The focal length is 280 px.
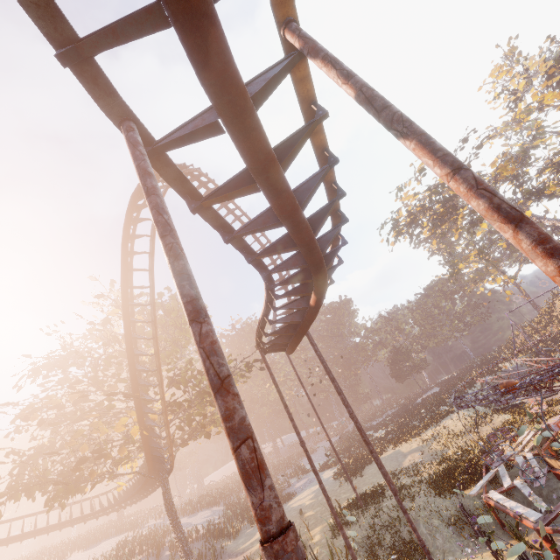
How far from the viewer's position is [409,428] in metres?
29.1

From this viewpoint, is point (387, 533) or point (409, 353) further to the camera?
point (409, 353)

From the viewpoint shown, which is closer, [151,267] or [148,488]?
[151,267]

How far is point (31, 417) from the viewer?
47.2ft

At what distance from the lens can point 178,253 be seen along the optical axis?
2.23 metres

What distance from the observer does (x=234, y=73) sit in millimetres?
2398

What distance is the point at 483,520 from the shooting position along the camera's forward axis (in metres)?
7.79

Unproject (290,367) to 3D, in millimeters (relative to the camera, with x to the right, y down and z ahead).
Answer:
(2720, 23771, 75688)

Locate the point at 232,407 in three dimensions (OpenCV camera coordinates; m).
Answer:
(-0.29, 0.76, 1.67)

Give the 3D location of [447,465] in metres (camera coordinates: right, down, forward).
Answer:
(9.69, 10.70, 16.19)

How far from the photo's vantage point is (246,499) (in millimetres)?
36438

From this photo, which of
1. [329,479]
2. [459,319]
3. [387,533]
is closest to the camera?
[387,533]

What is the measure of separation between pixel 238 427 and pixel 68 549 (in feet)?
176

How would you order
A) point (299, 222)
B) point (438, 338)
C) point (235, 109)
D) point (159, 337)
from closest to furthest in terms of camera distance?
point (235, 109) → point (299, 222) → point (159, 337) → point (438, 338)

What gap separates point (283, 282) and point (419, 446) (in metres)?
23.8

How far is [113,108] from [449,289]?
230 ft

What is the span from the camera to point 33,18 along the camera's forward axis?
236 centimetres

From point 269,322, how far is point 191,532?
1054 inches

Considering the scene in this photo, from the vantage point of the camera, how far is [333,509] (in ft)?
30.6

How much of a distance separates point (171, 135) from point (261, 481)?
3270mm

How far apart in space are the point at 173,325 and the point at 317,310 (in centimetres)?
1644

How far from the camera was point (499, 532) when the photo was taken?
1065cm

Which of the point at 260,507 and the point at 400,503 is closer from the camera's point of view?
the point at 260,507
